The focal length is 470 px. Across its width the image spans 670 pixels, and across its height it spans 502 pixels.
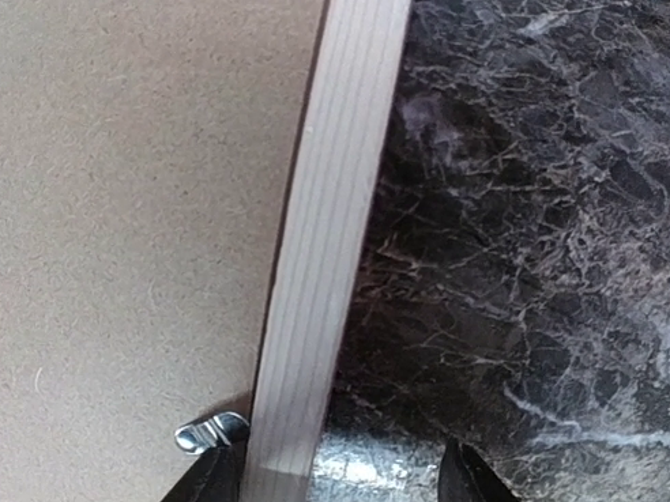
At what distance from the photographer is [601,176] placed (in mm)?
94

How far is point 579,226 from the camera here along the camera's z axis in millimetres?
97

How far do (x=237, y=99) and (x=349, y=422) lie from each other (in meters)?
0.081

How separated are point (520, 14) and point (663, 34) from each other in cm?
3.9

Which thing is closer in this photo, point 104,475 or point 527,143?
point 527,143

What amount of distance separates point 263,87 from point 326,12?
22mm

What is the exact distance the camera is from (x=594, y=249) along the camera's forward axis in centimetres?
9.7

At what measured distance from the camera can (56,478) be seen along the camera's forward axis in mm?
118

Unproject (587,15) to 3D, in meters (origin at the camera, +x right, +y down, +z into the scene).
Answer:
(0.059, -0.055, 0.089)

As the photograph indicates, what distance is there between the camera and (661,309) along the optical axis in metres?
0.096

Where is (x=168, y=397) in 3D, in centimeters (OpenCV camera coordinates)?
(-4.2, 3.8, 11.0)

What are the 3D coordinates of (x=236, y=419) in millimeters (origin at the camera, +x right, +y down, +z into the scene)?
(-24, 42, 109)

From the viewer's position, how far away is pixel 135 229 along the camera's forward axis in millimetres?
105

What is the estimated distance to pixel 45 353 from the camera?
112mm

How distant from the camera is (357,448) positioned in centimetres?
11.1

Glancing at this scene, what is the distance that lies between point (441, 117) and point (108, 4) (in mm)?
89

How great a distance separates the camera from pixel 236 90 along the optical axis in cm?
9.9

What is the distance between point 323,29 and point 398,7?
17 millimetres

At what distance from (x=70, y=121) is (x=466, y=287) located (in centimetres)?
10.5
